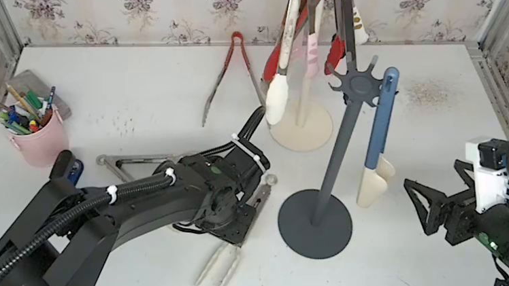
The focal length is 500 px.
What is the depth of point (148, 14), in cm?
120.4
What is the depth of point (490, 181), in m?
0.619
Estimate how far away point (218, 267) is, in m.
0.876
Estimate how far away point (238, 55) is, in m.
1.210
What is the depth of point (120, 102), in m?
1.138
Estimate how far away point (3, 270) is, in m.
0.416
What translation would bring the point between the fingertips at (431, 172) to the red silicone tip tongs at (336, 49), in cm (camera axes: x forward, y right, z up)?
15.8, -10.8, 19.6
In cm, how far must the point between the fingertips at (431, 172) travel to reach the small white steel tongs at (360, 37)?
26.7
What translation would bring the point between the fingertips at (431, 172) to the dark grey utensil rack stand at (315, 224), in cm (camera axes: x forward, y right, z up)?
19.5, -14.1, -12.8
